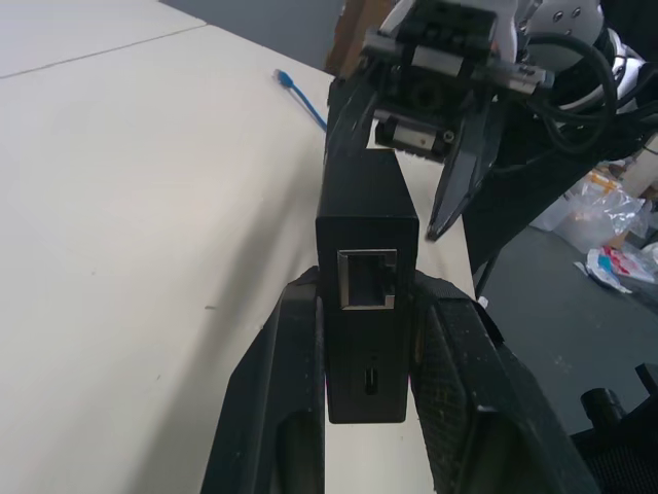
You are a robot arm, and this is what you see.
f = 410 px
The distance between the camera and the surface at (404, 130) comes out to 17 cm.
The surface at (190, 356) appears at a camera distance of 18 cm.
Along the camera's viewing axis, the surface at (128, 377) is 17 cm out.
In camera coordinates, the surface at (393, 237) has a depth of 8 cm.
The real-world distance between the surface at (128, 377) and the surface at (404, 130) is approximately 16 cm.
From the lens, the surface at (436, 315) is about 7 cm away.
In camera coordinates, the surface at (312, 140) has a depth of 39 cm.
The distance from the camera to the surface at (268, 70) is 49 cm.
